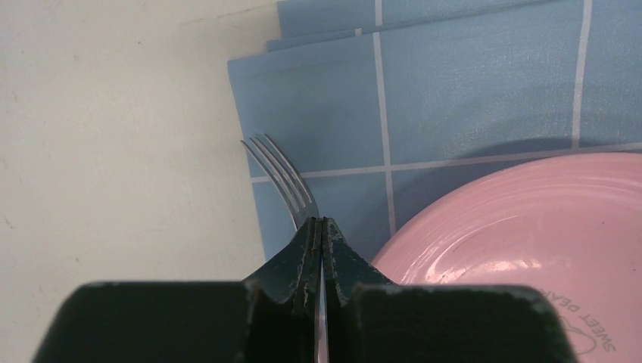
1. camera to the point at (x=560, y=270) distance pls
152 millimeters
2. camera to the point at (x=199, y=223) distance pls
190 millimeters
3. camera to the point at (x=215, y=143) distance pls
177 millimeters
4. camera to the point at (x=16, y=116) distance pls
197 millimeters
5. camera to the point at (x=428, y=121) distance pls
152 millimeters
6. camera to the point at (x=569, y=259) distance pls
150 millimeters
